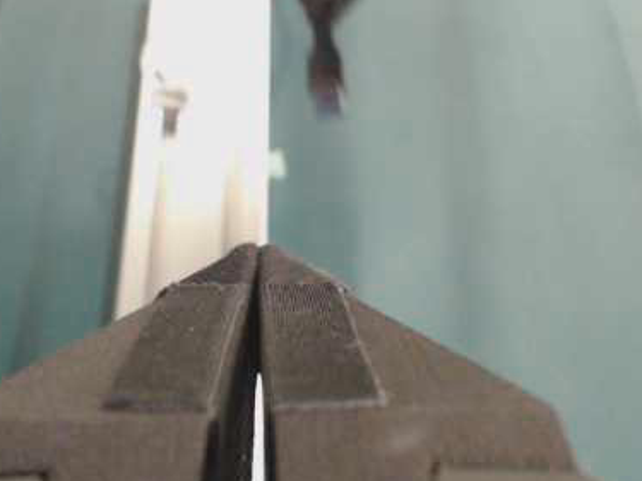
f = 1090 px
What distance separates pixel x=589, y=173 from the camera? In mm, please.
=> 530 millimeters
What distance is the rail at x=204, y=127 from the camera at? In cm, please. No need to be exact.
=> 50 centimeters
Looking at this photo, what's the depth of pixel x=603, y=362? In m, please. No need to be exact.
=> 0.46 meters
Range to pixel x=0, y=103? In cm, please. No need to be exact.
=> 53 centimeters
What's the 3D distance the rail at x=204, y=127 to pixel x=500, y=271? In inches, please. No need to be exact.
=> 6 inches
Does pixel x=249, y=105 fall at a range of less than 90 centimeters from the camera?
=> yes
